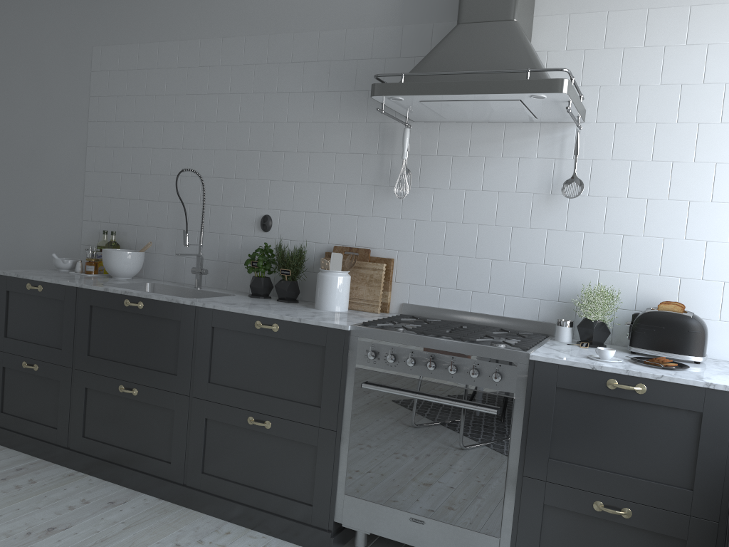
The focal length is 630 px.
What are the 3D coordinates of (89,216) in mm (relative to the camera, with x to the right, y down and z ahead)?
(-1867, -389, 4283)

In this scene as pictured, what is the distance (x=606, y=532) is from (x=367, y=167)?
6.72ft

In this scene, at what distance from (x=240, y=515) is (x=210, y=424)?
451 millimetres

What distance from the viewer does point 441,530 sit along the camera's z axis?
260 cm

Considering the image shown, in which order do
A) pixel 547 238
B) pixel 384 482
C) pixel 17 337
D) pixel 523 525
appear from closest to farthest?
pixel 523 525, pixel 384 482, pixel 547 238, pixel 17 337

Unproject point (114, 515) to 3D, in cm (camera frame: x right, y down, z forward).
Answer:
(-119, 115, 301)

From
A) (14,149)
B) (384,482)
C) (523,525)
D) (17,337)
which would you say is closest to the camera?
(523,525)

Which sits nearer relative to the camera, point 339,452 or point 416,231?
point 339,452

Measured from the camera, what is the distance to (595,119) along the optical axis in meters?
2.89

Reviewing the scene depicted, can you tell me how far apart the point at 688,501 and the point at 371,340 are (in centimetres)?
132

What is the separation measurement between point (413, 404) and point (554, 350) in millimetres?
617

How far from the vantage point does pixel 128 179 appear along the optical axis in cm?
412

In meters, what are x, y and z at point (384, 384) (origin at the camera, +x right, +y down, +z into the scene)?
(0.08, 0.47, 2.70)

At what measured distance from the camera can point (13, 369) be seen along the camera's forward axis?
3710mm

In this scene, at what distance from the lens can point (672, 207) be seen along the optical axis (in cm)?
276

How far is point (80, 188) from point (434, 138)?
101 inches

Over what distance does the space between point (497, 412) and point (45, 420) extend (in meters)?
2.64

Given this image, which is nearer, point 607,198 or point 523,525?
point 523,525

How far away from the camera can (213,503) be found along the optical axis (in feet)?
10.1

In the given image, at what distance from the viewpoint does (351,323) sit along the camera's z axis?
283 cm

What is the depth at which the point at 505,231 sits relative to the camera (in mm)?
3074

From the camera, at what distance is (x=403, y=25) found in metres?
3.28

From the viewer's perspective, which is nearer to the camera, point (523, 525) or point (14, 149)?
point (523, 525)
